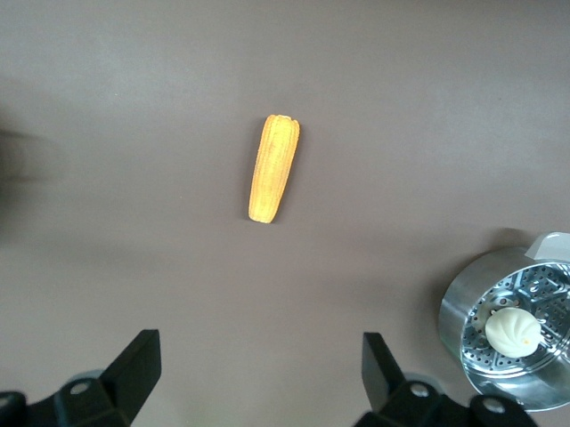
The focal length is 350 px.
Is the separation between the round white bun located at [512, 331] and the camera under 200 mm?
No.

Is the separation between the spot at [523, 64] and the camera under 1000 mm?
Yes.

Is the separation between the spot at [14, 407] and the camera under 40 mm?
No.

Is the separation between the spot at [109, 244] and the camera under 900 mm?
Yes.

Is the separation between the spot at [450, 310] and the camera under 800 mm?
Yes.

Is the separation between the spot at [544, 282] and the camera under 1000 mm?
Yes.

